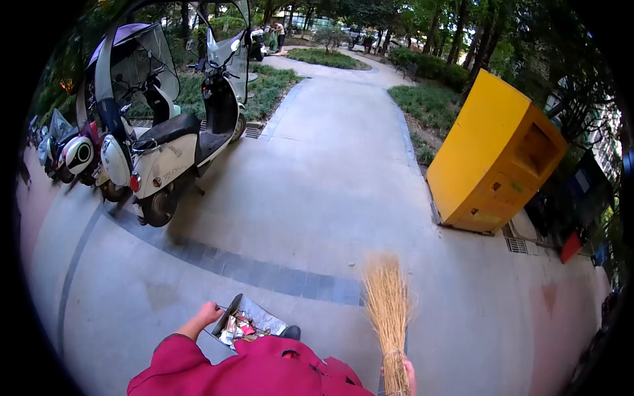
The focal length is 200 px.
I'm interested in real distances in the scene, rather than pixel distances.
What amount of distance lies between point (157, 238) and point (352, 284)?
1572 millimetres

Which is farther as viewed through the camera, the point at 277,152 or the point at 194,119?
the point at 277,152

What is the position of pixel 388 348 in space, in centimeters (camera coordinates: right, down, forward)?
(19.4, 47.2, 48.4)

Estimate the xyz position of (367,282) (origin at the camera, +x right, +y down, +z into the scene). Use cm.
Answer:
(18.7, 39.1, 87.2)

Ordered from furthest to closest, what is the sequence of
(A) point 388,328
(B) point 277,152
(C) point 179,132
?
(B) point 277,152
(C) point 179,132
(A) point 388,328

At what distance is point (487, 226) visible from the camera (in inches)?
67.35

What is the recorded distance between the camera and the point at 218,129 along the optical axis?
169.7cm

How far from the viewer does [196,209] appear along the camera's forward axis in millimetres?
1430

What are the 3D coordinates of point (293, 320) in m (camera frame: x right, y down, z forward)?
(-0.207, 0.765, 1.089)

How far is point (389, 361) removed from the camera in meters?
0.425

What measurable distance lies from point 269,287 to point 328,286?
40.3cm

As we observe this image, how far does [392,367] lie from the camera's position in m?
0.396

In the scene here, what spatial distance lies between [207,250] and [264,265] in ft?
1.503

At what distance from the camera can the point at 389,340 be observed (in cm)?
51.3

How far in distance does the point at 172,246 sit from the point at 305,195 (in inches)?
48.34

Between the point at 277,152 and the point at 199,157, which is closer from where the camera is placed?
the point at 199,157

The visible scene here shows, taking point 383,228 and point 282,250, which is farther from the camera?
point 383,228

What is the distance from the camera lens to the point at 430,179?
2.109 m

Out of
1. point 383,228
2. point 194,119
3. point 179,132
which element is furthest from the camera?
point 383,228

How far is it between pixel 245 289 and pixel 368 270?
821 mm

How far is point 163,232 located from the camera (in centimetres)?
121.7

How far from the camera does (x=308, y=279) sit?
4.348 feet

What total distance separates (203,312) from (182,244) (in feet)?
3.573
